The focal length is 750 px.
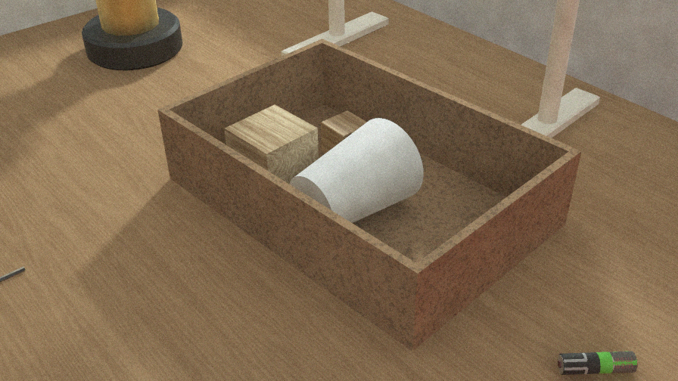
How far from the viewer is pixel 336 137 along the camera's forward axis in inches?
27.47

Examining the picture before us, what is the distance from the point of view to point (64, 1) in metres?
0.994

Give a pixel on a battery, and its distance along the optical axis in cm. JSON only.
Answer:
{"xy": [597, 363], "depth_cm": 50.0}

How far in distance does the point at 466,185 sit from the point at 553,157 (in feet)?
0.314

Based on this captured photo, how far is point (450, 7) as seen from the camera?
100.5 cm

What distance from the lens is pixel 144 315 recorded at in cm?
55.8

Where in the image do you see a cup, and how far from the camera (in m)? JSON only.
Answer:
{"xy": [365, 171], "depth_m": 0.594}

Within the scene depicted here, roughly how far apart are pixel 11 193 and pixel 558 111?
528mm

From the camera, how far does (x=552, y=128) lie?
74.1 cm

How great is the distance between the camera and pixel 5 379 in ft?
1.677

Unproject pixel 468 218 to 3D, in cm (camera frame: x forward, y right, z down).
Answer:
(64.2, 11.2, 2.4)

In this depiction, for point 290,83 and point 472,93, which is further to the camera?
point 472,93

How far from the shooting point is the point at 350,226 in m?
0.522

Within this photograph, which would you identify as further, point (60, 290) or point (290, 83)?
point (290, 83)

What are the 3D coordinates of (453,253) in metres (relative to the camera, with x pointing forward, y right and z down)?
(0.507, 0.078, 0.043)

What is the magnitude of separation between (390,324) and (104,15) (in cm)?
54.3

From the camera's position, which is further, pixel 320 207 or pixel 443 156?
pixel 443 156

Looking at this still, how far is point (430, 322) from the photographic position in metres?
0.528

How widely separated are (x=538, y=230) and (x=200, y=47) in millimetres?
511
